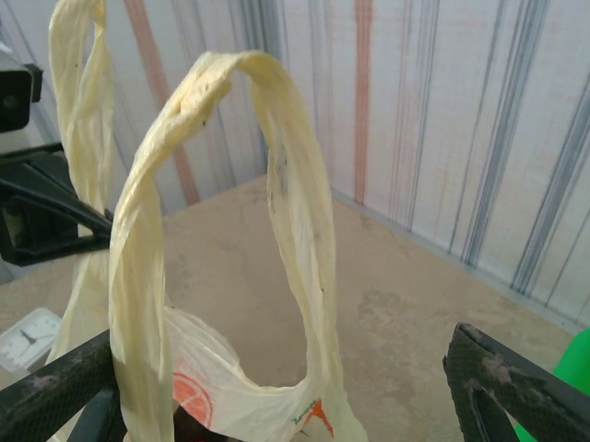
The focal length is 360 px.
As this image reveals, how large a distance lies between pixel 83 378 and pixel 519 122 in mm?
539

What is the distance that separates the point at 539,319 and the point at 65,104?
0.583 m

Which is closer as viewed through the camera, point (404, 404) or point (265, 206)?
point (404, 404)

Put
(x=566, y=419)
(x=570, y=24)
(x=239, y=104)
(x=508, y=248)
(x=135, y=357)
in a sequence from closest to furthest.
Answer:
(x=566, y=419) → (x=135, y=357) → (x=570, y=24) → (x=508, y=248) → (x=239, y=104)

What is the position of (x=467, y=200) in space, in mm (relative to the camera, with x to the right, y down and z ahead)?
(278, -29, 573)

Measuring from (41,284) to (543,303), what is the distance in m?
0.835

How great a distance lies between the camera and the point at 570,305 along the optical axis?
1.646 ft

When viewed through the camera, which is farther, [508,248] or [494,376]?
[508,248]

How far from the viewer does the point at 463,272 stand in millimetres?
580

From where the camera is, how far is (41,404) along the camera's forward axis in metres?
0.060

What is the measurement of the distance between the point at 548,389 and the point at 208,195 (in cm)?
91.3

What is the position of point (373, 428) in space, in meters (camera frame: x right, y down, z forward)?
(0.090, 0.233, 0.400)

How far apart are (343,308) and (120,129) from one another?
0.574 m

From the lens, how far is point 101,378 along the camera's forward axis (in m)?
0.077

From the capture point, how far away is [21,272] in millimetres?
739

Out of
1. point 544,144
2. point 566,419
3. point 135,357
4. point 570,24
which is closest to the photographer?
point 566,419

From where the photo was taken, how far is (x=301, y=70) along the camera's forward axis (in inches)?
30.92

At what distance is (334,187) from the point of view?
85.6 cm

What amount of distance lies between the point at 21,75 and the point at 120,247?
187mm

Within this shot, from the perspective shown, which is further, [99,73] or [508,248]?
[508,248]

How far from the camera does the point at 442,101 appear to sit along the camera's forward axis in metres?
0.543

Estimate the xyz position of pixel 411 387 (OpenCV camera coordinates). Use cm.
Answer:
(14.3, 20.3, 43.4)

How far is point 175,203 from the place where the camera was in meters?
0.888
